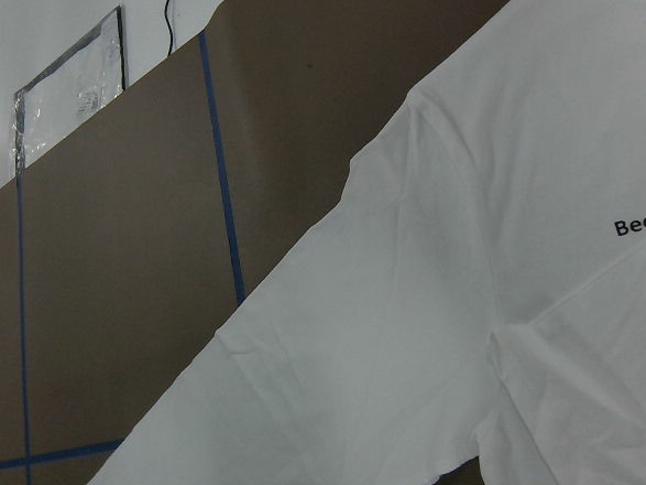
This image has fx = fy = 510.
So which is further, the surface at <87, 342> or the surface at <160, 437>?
Of the surface at <87, 342> and the surface at <160, 437>, the more remote from the camera is the surface at <87, 342>.
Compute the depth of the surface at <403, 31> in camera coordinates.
The surface at <403, 31> sits 15.8 inches from the camera.
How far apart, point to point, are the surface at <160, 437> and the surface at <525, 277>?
The estimated distance from the surface at <525, 277> to the surface at <160, 437> is 14.9 inches.
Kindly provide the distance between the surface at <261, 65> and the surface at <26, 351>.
The Euclidean distance from the surface at <261, 65> to the surface at <26, 351> measures 19.5 inches.
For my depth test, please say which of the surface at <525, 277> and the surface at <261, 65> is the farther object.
Of the surface at <525, 277> and the surface at <261, 65>, the camera is farther from the surface at <261, 65>.
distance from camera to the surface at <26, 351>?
The distance from the camera to the surface at <26, 351> comes out to 26.4 inches.
